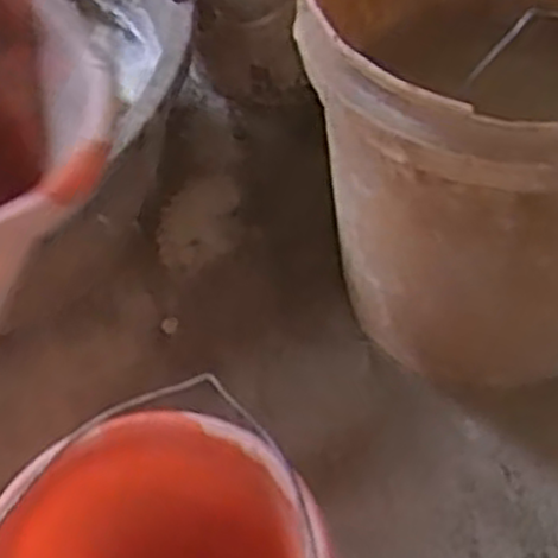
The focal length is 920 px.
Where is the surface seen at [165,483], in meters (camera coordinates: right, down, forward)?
(-0.080, 0.144, 0.648)

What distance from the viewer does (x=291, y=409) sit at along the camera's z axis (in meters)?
0.794

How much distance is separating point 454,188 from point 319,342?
0.292 metres

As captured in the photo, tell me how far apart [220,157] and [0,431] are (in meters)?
0.350

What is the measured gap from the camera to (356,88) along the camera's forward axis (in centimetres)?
54.6

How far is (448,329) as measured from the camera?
72.3 cm

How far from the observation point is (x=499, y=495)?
0.726 m

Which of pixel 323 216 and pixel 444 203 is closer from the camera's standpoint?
pixel 444 203

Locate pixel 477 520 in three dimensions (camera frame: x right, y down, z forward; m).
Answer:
(0.155, 0.189, 0.720)

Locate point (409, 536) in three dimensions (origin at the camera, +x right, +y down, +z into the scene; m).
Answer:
(0.102, 0.202, 0.725)

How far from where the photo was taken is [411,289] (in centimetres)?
70.2

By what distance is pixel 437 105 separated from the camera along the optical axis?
513 mm

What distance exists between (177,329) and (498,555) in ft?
1.112

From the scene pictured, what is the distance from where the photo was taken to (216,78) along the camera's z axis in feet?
3.195

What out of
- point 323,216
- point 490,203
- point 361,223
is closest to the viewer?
point 490,203

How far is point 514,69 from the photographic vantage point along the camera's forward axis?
68.0 centimetres

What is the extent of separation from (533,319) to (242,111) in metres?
0.424

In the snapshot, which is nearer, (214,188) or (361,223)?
(361,223)

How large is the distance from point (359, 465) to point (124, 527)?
207mm

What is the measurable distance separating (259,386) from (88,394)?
6.29 inches

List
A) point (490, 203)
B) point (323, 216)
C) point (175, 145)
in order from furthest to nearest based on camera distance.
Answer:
point (175, 145) > point (323, 216) > point (490, 203)

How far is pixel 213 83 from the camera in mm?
980

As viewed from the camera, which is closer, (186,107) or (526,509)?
(526,509)
